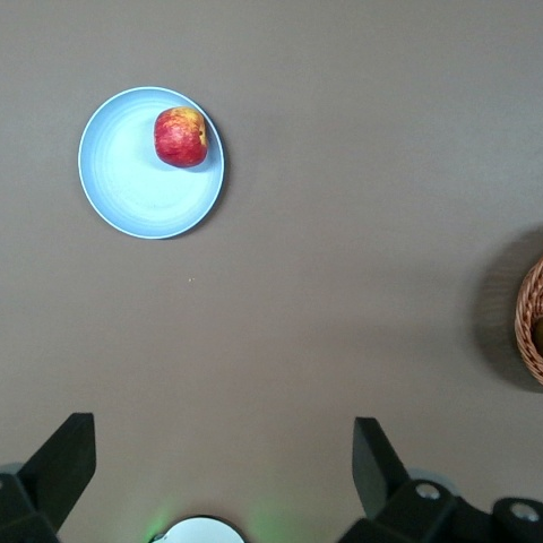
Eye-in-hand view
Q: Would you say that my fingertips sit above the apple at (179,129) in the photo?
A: No.
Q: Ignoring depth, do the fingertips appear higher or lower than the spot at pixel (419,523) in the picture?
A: In the picture, the fingertips appear higher than the spot at pixel (419,523).
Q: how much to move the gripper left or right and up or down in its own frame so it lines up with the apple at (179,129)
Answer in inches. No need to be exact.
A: Go 3 in to the left and 8 in up.
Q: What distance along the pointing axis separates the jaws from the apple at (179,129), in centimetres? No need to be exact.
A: Approximately 39 cm.
